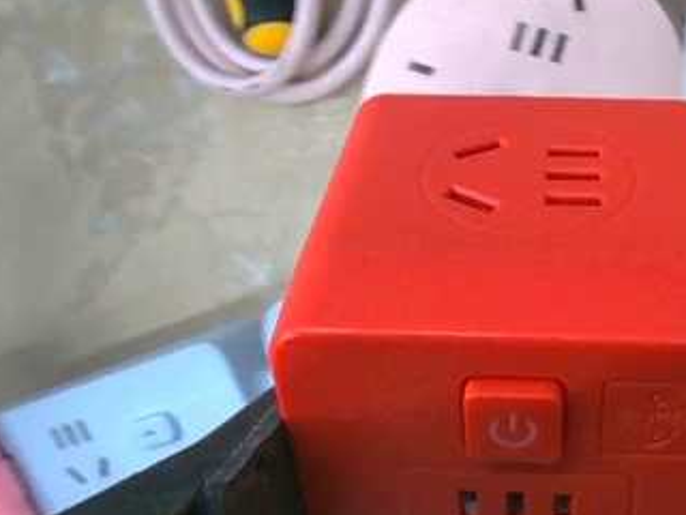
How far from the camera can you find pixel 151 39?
377 millimetres

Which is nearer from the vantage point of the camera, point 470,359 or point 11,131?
point 470,359

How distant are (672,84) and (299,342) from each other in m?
0.151

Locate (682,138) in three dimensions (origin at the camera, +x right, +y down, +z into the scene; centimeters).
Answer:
(5.0, -1.8, 13.1)

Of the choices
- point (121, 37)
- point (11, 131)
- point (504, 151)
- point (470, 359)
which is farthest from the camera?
point (11, 131)

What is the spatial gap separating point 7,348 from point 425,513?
0.325m

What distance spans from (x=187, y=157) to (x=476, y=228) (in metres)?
0.255

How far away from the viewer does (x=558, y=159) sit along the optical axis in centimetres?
13.0

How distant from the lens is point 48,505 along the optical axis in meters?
0.354

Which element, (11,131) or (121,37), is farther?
(11,131)

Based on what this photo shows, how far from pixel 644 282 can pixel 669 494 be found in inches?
1.14

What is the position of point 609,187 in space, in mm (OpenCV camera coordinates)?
(37, -10, 123)

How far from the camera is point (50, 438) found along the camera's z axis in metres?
0.354

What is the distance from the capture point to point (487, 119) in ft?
0.466

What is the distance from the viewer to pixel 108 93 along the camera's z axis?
0.390 meters

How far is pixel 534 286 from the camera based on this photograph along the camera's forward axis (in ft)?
0.361

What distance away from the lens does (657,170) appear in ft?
0.411

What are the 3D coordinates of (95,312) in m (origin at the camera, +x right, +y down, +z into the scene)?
(-0.092, 0.021, 0.386)

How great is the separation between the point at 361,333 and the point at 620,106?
60mm

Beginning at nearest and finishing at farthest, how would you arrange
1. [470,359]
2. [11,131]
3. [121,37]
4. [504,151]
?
[470,359] < [504,151] < [121,37] < [11,131]

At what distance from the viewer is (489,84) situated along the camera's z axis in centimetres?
25.3

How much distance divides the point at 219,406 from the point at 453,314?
0.694ft
